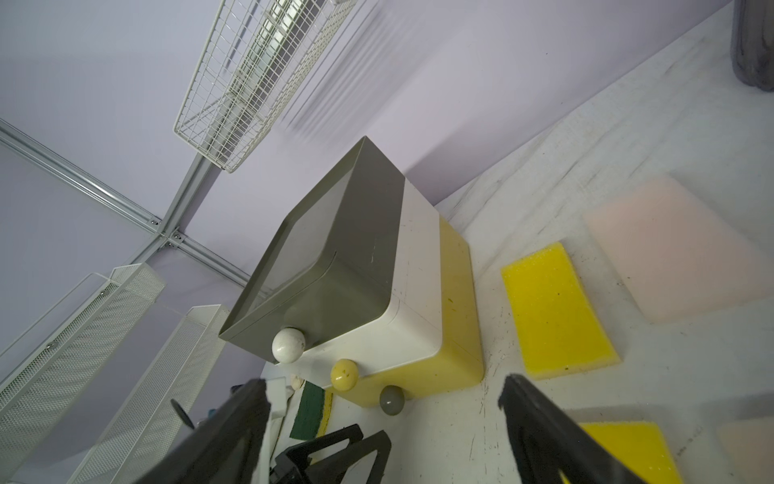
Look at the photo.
1. Is the white knob at (288, 345) positioned less than 30 cm from the arm's fingertips?
Yes
